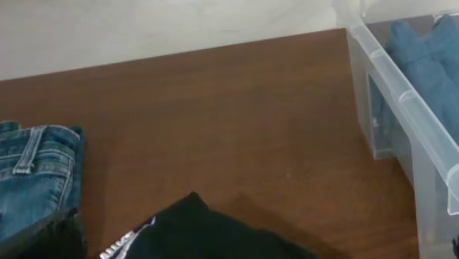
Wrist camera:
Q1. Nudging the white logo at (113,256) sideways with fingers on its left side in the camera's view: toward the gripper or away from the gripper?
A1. toward the gripper

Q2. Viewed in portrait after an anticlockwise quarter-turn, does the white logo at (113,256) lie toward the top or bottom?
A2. bottom

